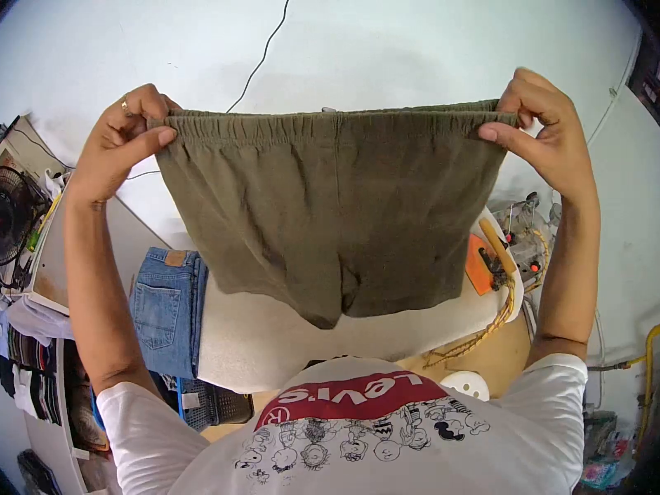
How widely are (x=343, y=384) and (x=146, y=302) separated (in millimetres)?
612

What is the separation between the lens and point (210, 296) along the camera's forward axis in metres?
0.608

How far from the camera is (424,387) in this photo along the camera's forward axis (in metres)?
0.231

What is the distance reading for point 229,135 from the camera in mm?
173

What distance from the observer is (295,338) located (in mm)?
584

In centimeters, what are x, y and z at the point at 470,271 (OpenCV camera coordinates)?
(38.5, 6.5, 61.5)

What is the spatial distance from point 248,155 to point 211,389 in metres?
1.062

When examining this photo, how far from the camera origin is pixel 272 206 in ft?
0.806

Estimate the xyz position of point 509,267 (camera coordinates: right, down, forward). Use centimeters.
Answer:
(46.5, 5.4, 53.5)

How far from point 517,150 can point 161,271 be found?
2.588 feet

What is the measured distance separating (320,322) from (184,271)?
431 millimetres

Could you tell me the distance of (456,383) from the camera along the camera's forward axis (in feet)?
2.749

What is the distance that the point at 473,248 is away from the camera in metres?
0.642

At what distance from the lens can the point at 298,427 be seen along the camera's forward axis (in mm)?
194

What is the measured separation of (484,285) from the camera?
1.947 ft

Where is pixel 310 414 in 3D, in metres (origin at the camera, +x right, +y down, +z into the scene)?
(-0.018, 0.166, 0.212)

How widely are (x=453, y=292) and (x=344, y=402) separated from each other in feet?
0.865

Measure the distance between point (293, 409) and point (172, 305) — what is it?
52.8cm
